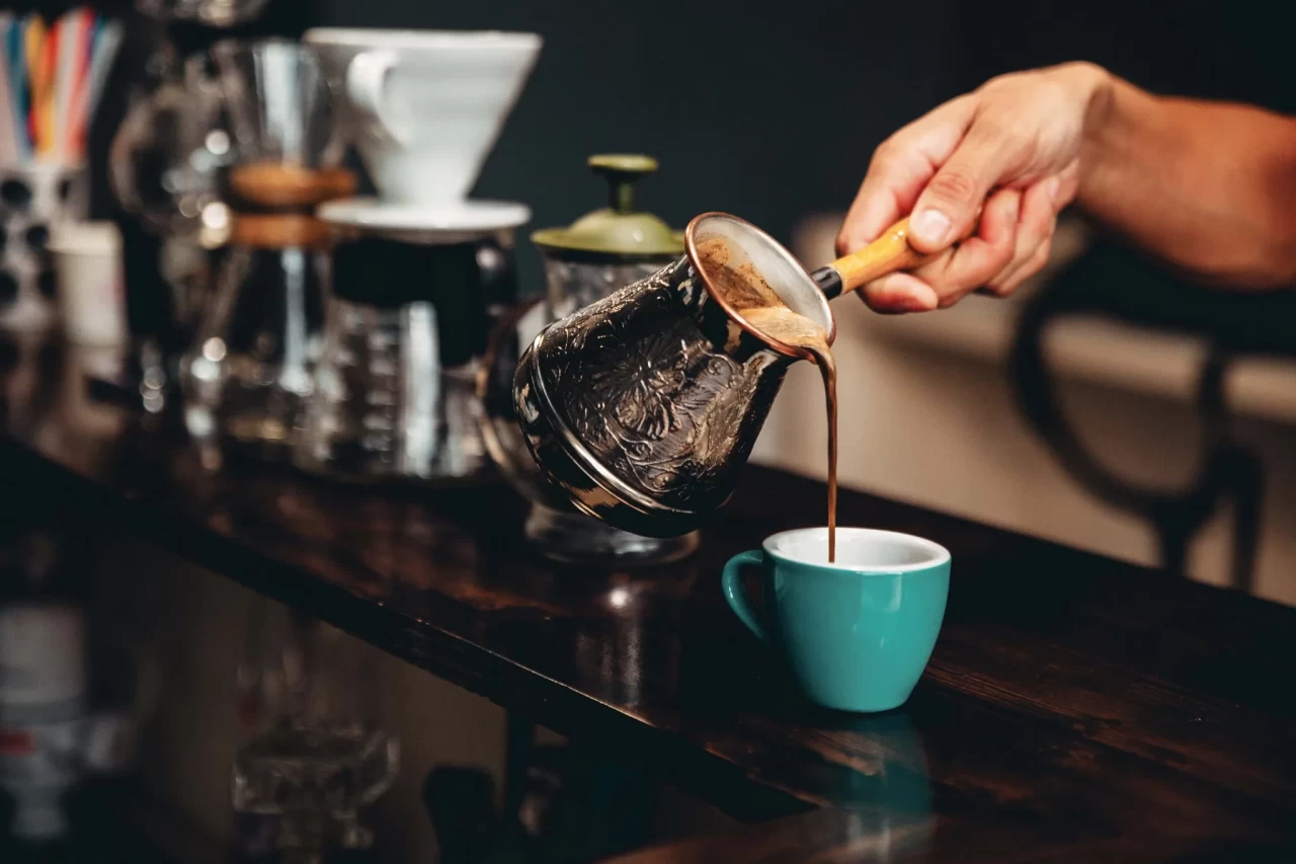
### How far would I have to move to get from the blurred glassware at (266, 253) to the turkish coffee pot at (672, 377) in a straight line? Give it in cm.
44.6 cm

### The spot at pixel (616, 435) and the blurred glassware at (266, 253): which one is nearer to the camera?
the spot at pixel (616, 435)

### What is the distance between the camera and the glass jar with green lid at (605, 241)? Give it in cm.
94.7 cm

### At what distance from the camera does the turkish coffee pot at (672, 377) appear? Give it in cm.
81.9 cm

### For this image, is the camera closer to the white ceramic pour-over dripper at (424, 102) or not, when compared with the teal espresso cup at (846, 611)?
no

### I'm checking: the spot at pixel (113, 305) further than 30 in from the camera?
yes

